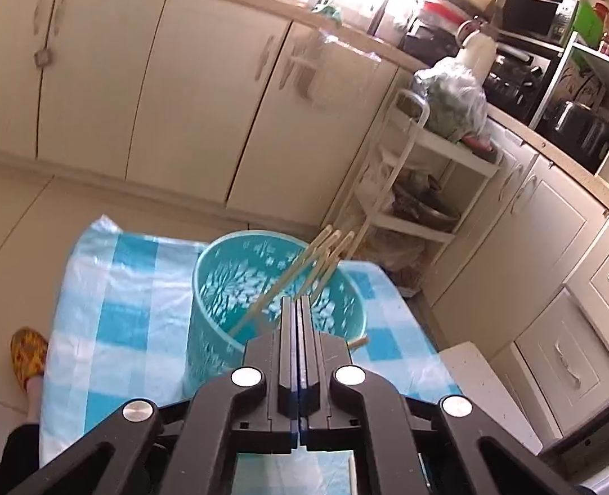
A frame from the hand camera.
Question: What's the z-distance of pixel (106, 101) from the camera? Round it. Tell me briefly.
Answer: The camera sees pixel (106, 101) at a depth of 87 centimetres.

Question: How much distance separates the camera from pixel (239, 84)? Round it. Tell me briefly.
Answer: In camera coordinates, pixel (239, 84) has a depth of 92 centimetres.

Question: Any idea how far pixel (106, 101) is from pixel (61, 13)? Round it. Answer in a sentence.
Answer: Taking depth into account, pixel (106, 101) and pixel (61, 13) are 33 centimetres apart.

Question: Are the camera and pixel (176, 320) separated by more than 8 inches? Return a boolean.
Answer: True

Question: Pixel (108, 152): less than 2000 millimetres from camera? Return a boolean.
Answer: True

